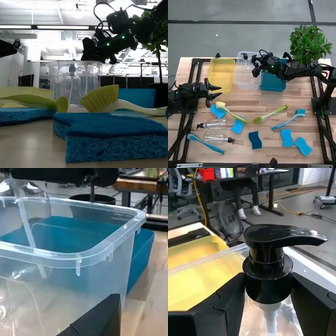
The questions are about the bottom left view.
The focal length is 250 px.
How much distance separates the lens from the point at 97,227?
0.39 m

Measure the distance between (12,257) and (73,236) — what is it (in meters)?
0.19

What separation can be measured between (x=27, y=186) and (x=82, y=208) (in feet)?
0.27

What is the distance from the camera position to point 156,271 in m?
0.46

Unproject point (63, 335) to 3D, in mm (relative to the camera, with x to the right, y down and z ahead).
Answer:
(-5, 23, 70)

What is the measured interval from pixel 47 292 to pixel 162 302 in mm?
198

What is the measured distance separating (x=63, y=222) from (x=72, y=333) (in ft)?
1.13

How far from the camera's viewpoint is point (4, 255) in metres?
0.22

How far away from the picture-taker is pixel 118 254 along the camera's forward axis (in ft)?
0.86

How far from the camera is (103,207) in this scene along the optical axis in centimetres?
36.9

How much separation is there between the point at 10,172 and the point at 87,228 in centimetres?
12.8

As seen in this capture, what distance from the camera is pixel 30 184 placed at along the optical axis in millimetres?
343

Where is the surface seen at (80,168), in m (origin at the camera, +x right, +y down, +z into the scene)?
(-0.003, -0.102, 0.321)

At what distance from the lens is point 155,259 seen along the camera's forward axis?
52.2 centimetres

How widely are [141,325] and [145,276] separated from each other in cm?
14.1

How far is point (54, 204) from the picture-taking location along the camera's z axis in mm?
399

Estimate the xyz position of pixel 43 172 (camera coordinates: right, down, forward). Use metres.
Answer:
(-0.046, -0.095, 0.324)

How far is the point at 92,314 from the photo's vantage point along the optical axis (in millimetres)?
83
